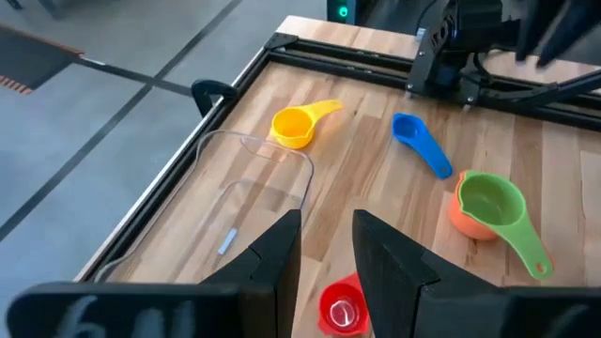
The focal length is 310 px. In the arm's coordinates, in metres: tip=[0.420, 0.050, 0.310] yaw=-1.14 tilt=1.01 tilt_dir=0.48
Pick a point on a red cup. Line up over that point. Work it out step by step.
Red cup: pixel (343, 306)
Where the gripper would land: below the image
Gap right in the image ≈ 0.012 m
Gap up in the image ≈ 0.045 m
Image right, in the arm's axes = (cos(yaw), sin(yaw)) = (cos(-1.14), sin(-1.14)) = (0.418, -0.909)
Image up, in the arm's axes = (-sin(yaw), cos(yaw)) = (0.909, 0.418)
Move = gap right · image right + gap up · image up = 0.012 · (0.418, -0.909) + 0.045 · (0.909, 0.418) = (0.046, 0.008) m
Target = tip + move = (0.420, 0.050) + (0.046, 0.008) = (0.466, 0.058) m
Distance to move = √(0.046² + 0.008²) = 0.047 m
Already lined up (within 0.02 m)? 0.047 ≥ 0.02, so no
